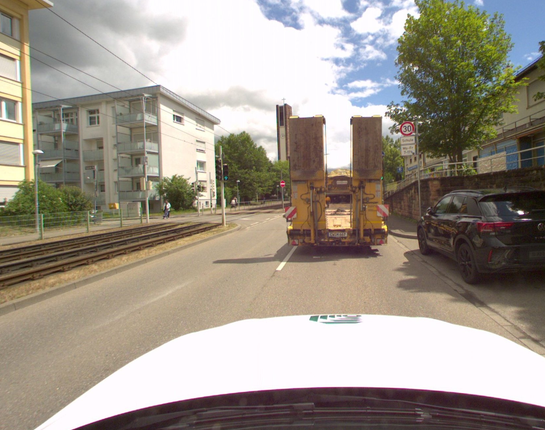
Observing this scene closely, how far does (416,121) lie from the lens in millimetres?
13638

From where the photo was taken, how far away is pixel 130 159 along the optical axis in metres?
39.7

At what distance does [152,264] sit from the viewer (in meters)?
7.93

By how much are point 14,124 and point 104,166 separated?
1896 centimetres

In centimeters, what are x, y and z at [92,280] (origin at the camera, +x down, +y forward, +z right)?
(114, 659, -315)

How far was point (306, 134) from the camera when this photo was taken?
7.54m

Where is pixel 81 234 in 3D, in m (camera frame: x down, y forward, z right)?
(0.86, 17.90, -9.11)

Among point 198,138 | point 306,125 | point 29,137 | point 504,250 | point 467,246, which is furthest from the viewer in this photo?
point 198,138

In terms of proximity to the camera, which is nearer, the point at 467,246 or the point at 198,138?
the point at 467,246

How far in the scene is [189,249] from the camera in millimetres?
10081

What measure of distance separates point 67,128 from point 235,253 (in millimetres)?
41116

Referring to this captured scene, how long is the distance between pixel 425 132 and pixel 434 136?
2687mm

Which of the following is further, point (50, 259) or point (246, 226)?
point (246, 226)

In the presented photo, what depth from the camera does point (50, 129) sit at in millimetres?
41798

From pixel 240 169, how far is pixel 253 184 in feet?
24.7

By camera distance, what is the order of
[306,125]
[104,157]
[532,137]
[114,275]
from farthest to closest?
1. [104,157]
2. [532,137]
3. [306,125]
4. [114,275]

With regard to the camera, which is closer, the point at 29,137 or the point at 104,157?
the point at 29,137

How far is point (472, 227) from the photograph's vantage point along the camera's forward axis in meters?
4.59

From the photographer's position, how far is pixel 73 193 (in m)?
21.8

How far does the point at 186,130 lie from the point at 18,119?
2005 centimetres

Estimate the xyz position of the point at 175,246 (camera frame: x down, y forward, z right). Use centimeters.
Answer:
(94, 1078, -286)

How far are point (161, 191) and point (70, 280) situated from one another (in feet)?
101

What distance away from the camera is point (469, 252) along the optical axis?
4.66 metres
